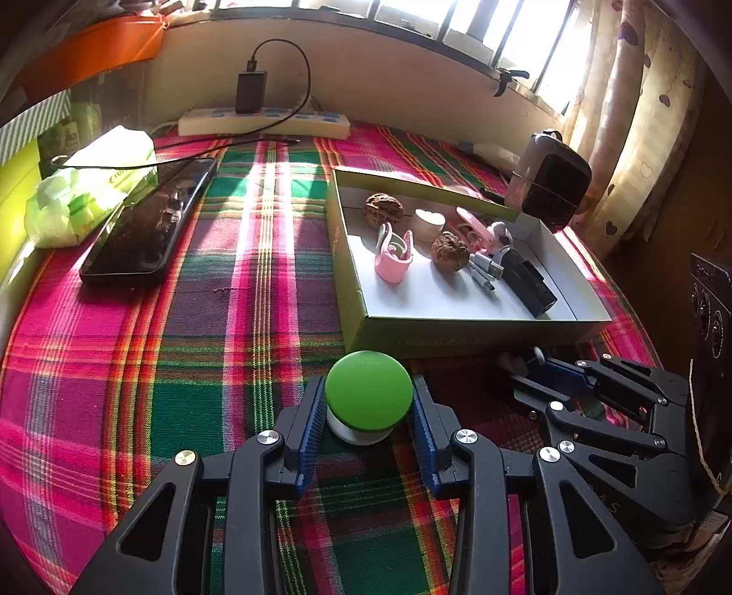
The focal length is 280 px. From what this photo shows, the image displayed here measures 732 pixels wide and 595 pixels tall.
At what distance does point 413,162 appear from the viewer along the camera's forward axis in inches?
14.32

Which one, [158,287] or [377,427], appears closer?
[377,427]

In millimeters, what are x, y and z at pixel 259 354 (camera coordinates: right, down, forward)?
(-53, 21, 132)

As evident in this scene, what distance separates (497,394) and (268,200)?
8.57 inches

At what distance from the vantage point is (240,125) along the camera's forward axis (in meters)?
0.299

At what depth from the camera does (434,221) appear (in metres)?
0.216

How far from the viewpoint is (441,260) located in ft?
0.646

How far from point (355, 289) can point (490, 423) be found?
0.105m

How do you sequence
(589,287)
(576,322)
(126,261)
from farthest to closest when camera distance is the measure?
(589,287) > (576,322) > (126,261)

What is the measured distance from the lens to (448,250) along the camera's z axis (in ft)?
0.634

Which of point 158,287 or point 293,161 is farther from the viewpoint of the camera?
point 293,161

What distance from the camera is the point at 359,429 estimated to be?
0.093m

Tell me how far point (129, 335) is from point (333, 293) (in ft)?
0.408

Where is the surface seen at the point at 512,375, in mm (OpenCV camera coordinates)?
(79, 35, 135)

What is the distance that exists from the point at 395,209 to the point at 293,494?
19.4cm

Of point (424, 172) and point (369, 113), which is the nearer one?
point (424, 172)

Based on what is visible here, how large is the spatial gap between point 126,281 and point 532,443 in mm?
265

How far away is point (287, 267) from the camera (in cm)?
17.2

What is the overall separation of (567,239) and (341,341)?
45.1 cm

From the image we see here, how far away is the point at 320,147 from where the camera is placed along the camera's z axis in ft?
1.021

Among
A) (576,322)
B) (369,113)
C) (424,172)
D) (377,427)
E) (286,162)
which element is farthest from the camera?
(369,113)

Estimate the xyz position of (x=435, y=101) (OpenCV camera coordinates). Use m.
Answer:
(0.141, -0.422, 0.442)

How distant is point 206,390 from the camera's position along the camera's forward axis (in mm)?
112
